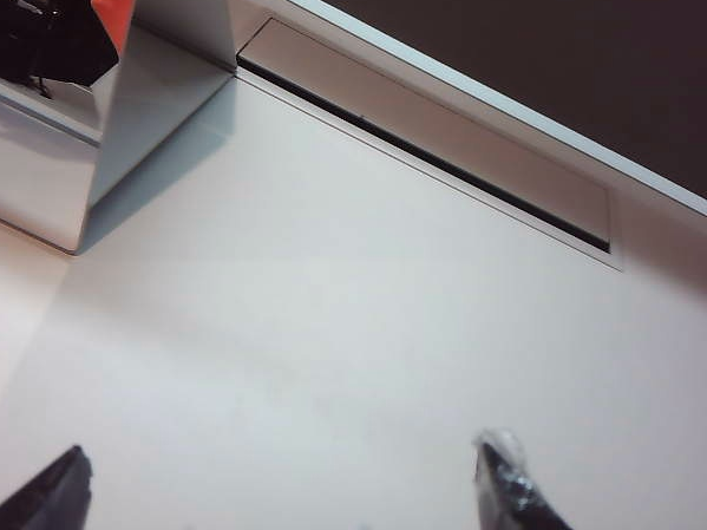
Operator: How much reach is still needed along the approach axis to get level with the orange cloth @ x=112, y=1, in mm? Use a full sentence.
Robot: For the fingertips to be even with the orange cloth @ x=112, y=1, the arm must advance 185 mm.
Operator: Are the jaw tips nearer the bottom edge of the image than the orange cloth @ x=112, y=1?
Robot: Yes.
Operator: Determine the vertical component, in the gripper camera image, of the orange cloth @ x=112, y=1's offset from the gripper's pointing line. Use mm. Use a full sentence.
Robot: The up/down offset of the orange cloth @ x=112, y=1 from the tool axis, in the gripper's own frame, is 50 mm up.
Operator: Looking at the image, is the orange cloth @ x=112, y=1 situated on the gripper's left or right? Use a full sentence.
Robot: In the photo, the orange cloth @ x=112, y=1 is found to the left of the gripper.
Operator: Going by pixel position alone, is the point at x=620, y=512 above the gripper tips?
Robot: No.
